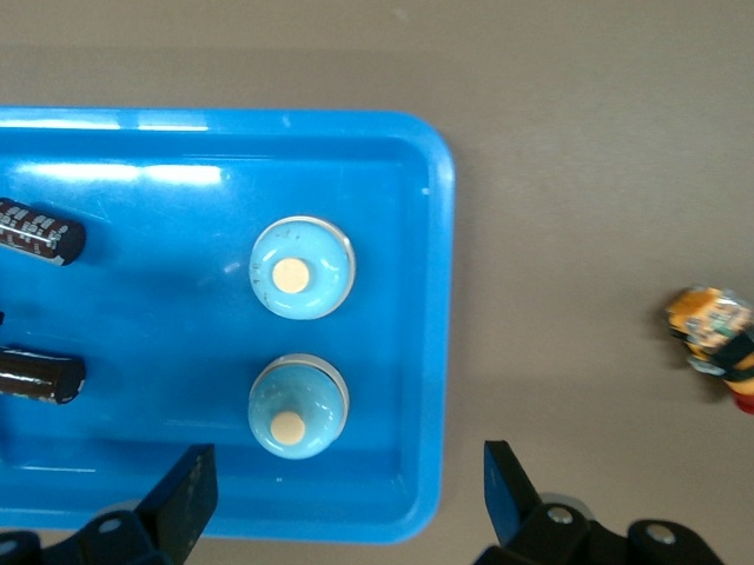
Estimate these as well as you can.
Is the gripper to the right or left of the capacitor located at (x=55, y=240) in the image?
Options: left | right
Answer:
right
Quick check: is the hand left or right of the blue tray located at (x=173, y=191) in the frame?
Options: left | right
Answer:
right
